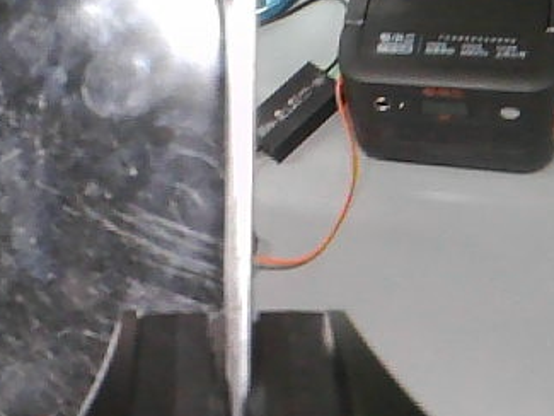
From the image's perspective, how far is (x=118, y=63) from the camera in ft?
0.555

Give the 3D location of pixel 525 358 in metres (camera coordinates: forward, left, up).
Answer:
(1.124, -0.316, -0.191)

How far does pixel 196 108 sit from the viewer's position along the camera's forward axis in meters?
0.170

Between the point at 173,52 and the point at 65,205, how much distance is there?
3.8 centimetres

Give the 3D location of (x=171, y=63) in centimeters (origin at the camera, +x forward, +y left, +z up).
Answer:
(16.8, 2.1, 2.9)

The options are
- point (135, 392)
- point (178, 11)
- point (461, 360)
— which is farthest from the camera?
point (461, 360)

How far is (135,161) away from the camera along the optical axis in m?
0.167

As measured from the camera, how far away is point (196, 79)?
0.171m

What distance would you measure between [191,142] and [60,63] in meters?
0.033

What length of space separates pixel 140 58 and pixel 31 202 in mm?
38

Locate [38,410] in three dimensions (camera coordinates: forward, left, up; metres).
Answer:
(0.179, 0.050, -0.043)

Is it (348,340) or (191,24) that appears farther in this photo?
(191,24)

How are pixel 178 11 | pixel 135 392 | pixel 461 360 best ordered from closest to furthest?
pixel 135 392 < pixel 178 11 < pixel 461 360

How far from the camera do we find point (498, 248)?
46.96 inches

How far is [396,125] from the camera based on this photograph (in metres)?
1.229

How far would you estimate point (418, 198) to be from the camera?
1274mm

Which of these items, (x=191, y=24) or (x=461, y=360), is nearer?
(x=191, y=24)

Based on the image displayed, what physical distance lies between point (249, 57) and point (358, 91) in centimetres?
103.9

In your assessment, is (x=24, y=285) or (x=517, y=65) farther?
(x=517, y=65)

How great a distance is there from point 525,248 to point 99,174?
42.86 inches

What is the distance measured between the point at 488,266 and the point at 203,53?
41.75 inches

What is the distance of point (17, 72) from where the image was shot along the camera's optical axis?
17.4 centimetres

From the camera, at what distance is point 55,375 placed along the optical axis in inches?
7.01
